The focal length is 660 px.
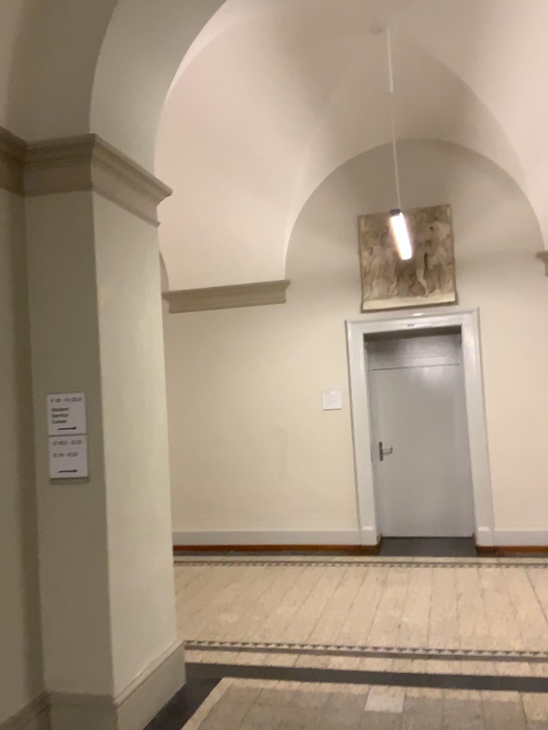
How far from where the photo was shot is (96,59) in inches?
135

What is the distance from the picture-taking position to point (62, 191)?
3368mm

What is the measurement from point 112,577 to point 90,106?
7.85 ft

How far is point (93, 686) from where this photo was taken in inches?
125

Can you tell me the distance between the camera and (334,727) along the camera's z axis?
3.31m

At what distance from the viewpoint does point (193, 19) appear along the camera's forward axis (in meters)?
3.89

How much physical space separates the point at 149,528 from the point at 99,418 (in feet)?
2.63

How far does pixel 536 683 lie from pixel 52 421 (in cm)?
300

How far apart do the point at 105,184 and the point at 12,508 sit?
1.74 metres

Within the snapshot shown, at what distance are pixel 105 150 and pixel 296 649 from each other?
131 inches

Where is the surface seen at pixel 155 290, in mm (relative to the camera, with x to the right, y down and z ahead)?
(-727, -458, 4093)

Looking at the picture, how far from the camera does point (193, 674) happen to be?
160 inches

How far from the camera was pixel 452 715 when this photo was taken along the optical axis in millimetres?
3382

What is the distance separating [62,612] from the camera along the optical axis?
325 centimetres

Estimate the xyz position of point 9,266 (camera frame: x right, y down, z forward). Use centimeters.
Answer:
(-131, -49, 329)

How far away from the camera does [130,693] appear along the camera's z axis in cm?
336

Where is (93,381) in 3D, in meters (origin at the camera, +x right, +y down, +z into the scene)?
(-0.89, 0.08, 3.27)

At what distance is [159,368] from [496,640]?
2.80m
